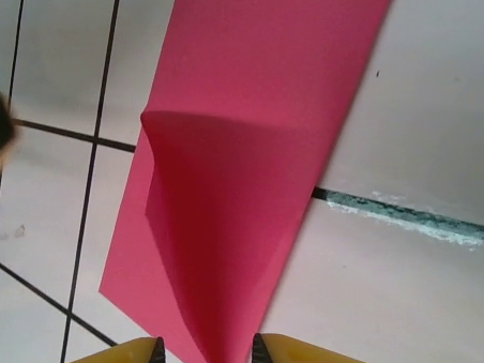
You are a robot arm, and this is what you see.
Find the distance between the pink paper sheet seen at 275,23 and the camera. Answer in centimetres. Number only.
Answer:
15.9
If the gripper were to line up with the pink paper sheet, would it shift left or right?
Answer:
right
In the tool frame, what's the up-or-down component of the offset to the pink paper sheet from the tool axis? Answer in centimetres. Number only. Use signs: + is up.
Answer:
6.2
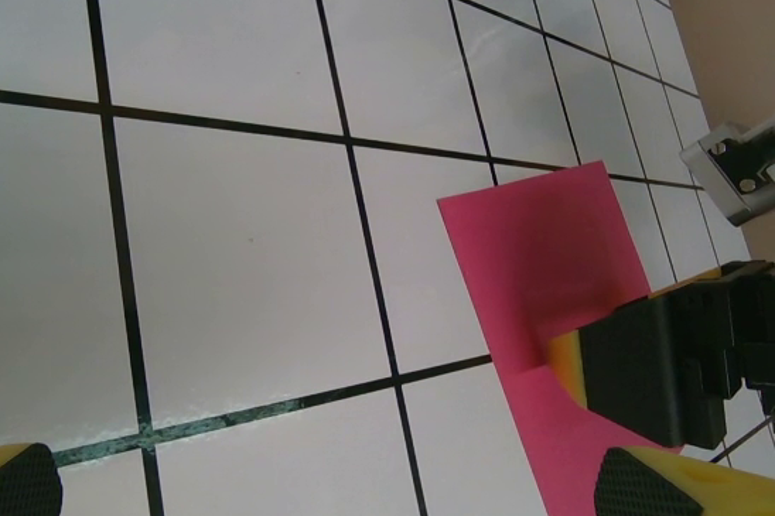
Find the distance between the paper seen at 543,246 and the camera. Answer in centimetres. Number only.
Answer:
30.6
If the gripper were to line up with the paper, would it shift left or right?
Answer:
right
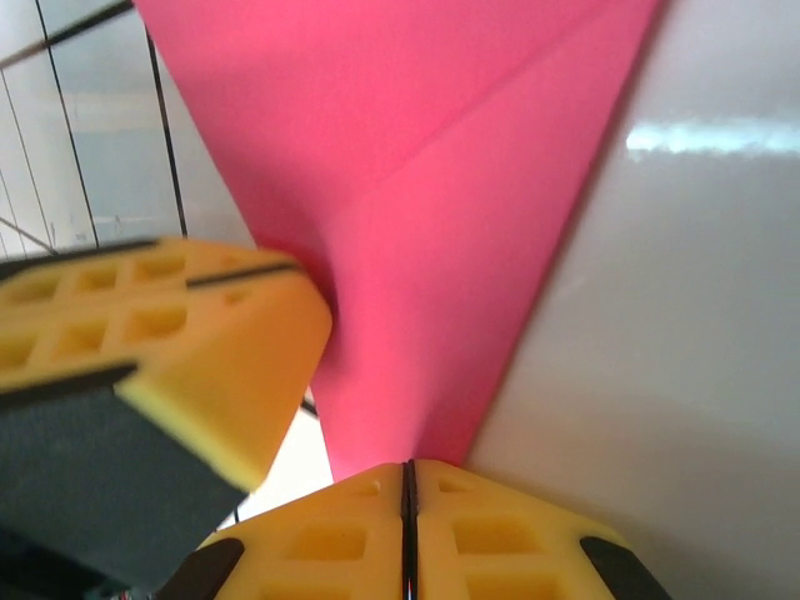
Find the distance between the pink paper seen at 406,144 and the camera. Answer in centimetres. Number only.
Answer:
7.8
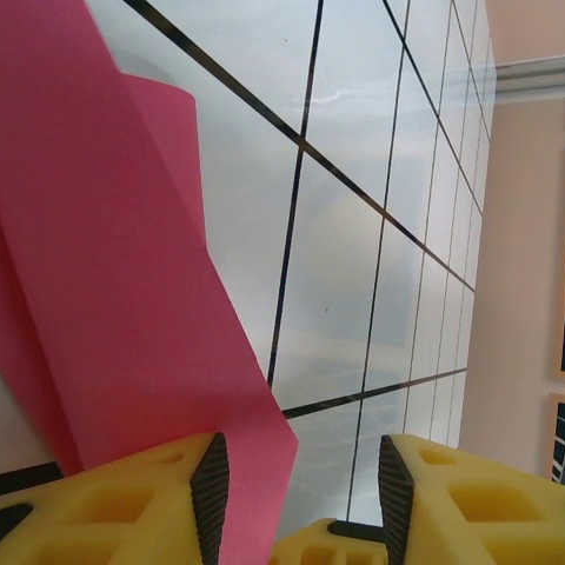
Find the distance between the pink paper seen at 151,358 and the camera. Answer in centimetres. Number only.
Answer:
9.8
